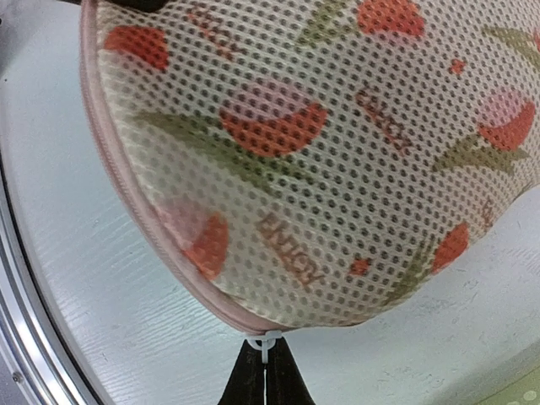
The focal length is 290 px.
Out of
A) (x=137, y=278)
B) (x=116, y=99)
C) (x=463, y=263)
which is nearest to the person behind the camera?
(x=116, y=99)

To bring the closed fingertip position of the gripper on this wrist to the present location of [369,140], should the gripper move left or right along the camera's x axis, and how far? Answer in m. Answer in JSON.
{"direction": "right", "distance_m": 0.028}

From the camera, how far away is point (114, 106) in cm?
6.9

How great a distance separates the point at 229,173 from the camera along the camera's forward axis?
0.241ft

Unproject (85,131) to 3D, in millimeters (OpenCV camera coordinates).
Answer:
(-119, -48, 164)

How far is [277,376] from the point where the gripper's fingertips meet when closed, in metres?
0.03

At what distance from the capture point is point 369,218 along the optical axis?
0.252 ft

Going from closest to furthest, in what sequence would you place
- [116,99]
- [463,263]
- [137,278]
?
[116,99]
[463,263]
[137,278]

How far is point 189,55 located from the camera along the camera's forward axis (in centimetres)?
7.1

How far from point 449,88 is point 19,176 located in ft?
0.89

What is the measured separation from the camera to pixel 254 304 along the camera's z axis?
7.4 centimetres

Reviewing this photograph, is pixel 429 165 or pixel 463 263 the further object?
pixel 463 263

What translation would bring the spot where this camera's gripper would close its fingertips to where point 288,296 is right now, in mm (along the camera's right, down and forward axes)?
(6, -26, -19)

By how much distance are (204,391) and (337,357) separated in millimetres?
83

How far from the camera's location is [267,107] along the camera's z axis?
0.245 feet

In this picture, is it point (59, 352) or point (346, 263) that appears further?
point (59, 352)

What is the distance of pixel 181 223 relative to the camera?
71 millimetres

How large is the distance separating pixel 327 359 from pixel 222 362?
60mm

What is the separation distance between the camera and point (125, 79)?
0.227ft

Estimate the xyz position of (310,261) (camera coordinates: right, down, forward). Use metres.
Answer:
(0.012, 0.015, 0.075)

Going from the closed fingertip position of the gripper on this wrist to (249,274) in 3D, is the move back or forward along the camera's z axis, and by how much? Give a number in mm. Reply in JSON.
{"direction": "back", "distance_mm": 20}

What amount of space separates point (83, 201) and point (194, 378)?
131 millimetres

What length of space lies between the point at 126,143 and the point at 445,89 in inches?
3.76

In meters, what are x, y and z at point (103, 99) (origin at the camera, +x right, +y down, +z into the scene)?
(-0.045, -0.029, 0.069)

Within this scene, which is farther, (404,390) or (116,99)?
(404,390)

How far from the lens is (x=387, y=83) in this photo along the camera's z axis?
0.07 m

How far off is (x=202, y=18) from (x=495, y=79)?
10.0 cm
